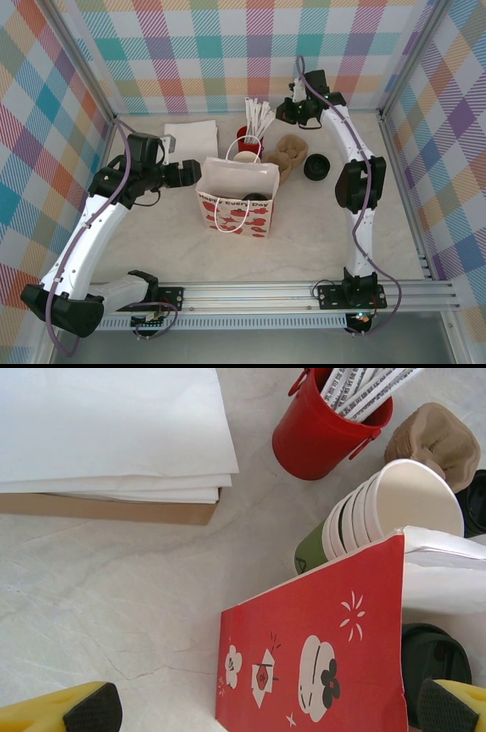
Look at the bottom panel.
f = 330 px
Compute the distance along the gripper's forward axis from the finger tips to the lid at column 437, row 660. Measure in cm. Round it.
15 cm

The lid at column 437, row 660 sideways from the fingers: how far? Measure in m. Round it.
Right: 0.14 m

